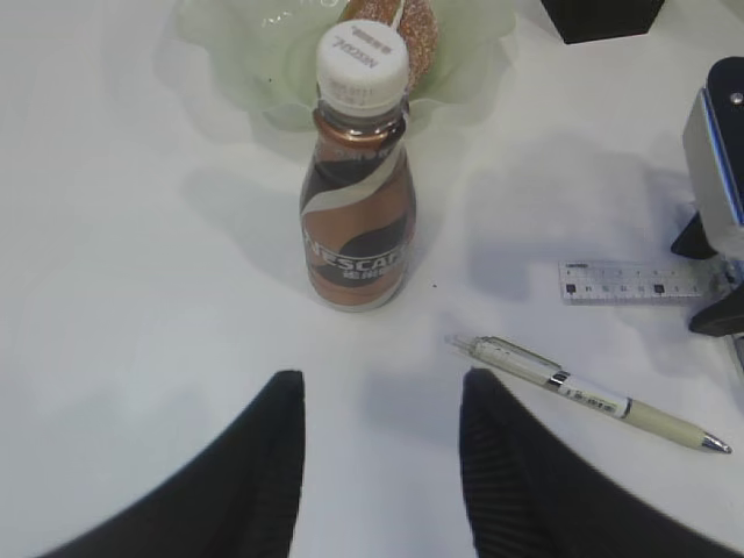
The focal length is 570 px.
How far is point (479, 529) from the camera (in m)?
0.106
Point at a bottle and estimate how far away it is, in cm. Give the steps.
Pixel: (357, 200)
Opposite edges: (310, 165), (408, 165)
Size in the image = 408 - 310 = 98 px
Actual size ≈ 4.1 cm
Depth = focal length × actual size / size in the image = 570 × 4.1 / 98 = 23.8 cm
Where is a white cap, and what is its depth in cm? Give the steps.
Pixel: (363, 52)
Opposite edges: (317, 68), (408, 68)
Size in the image = 408 - 317 = 91 px
Actual size ≈ 3.1 cm
Depth = focal length × actual size / size in the image = 570 × 3.1 / 91 = 19.4 cm
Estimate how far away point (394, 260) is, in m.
0.281
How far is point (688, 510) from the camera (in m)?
0.282
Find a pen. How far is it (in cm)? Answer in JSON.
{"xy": [492, 351], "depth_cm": 31.1}
